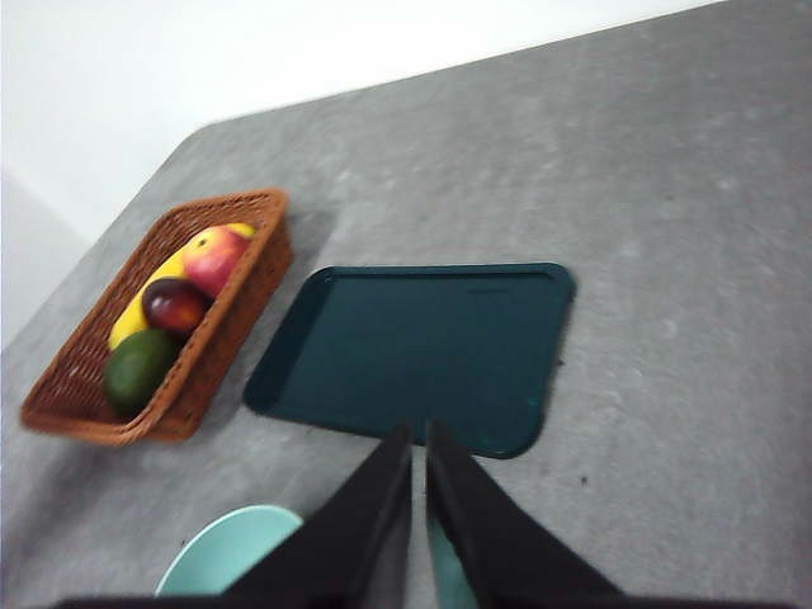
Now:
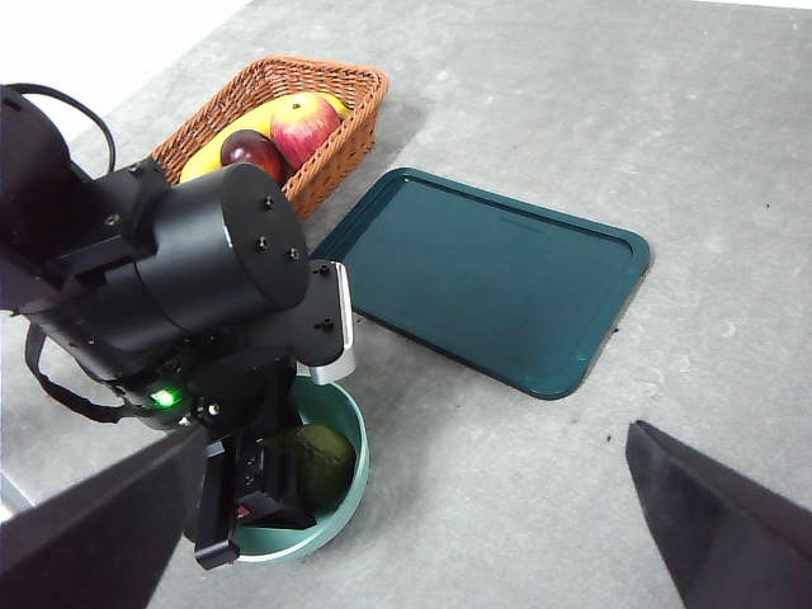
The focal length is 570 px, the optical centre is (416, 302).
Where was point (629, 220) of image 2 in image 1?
[545, 252]
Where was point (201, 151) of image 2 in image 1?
[126, 311]
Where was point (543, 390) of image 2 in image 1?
[506, 448]
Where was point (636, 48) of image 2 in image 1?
[511, 99]
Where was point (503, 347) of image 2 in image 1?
[454, 415]
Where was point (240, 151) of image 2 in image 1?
[159, 300]
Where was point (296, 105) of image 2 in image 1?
[202, 242]
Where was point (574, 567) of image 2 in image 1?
out of view
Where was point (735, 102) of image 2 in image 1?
[612, 116]
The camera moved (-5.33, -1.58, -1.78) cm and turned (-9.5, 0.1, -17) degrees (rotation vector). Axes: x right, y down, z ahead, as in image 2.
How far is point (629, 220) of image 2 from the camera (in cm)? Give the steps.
In image 1: (545, 252)
Lens distortion: small
With the camera's turn undone = (545, 252) rotated by (9.5, -0.1, 17) degrees = (570, 197)
Disparity in x = 570 - 629 = -59 px
Pixels from centre = 570 - 416 = 154 px
Depth = (focal length * move right - pixels from centre * move ahead) / disparity = (570 * (-5.33) - 154 * (-1.78)) / (-59) = (-3038.1 - (-274.12)) / (-59) = -2763.98 / (-59) = 46.8 cm
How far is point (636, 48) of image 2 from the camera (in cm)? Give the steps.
In image 1: (511, 99)
Lens distortion: small
With the camera's turn undone = (511, 99) rotated by (9.5, -0.1, 17) degrees = (591, 27)
Disparity in x = 591 - 636 = -45 px
Pixels from centre = 591 - 416 = 175 px
Depth = (focal length * move right - pixels from centre * move ahead) / disparity = (570 * (-5.33) - 175 * (-1.78)) / (-45) = (-3038.1 - (-311.5)) / (-45) = -2726.6 / (-45) = 60.6 cm
